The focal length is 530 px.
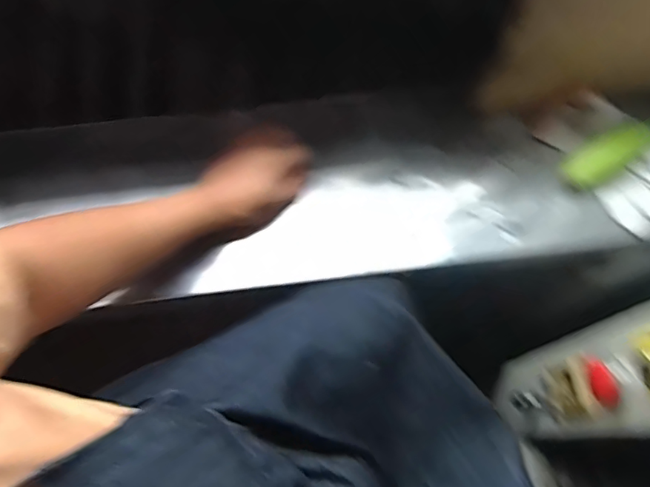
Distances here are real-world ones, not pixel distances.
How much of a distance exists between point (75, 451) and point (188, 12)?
684 millimetres

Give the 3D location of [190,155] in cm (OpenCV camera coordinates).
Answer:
(-16.3, -10.7, 63.5)

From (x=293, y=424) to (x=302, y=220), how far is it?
229 mm

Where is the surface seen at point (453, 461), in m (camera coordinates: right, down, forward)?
(0.128, 0.216, 0.527)

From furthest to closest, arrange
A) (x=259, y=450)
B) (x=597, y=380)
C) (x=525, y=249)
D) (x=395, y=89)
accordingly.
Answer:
(x=395, y=89) → (x=525, y=249) → (x=597, y=380) → (x=259, y=450)

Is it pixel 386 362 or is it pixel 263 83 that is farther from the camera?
pixel 263 83

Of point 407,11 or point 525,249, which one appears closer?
point 525,249

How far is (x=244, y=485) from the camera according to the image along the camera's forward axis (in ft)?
1.04

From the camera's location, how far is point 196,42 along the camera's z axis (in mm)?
808

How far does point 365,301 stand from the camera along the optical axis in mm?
539

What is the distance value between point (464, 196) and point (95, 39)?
52.7 centimetres

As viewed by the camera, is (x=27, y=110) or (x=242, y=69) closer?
(x=27, y=110)

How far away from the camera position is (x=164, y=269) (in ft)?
1.83

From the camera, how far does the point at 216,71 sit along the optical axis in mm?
854

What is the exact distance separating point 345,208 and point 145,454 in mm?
377

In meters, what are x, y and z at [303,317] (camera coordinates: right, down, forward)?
(-0.021, 0.073, 0.524)

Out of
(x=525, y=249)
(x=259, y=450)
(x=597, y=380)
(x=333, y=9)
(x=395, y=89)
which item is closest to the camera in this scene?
(x=259, y=450)

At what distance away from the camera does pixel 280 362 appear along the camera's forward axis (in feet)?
1.61

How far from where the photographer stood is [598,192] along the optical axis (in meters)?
0.61

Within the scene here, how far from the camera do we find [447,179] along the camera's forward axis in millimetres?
601

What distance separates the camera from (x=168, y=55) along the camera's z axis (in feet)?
2.61

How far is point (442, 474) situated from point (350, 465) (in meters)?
0.10

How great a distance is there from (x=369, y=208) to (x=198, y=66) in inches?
16.44
